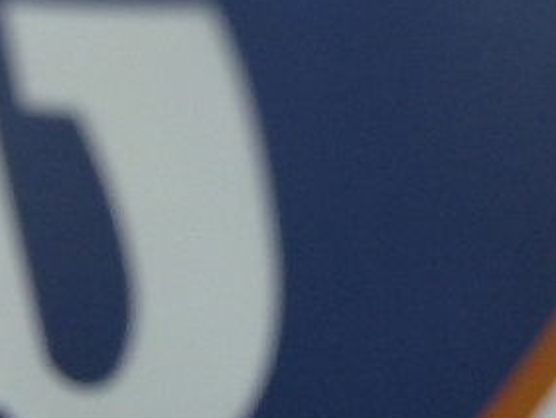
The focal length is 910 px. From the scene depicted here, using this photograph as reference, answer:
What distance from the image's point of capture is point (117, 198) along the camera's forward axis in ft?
0.46

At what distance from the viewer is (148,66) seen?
13.4cm

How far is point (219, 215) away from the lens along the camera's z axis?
13.9 centimetres

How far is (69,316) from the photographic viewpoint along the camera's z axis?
14.9 centimetres

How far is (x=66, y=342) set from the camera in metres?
0.15

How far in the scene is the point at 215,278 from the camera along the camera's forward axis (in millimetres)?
141

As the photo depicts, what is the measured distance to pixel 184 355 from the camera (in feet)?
0.48

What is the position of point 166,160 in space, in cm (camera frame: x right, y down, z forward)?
(-1.7, -0.7, 13.6)

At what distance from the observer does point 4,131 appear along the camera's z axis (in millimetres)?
144

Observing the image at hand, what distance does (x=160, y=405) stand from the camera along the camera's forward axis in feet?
0.49
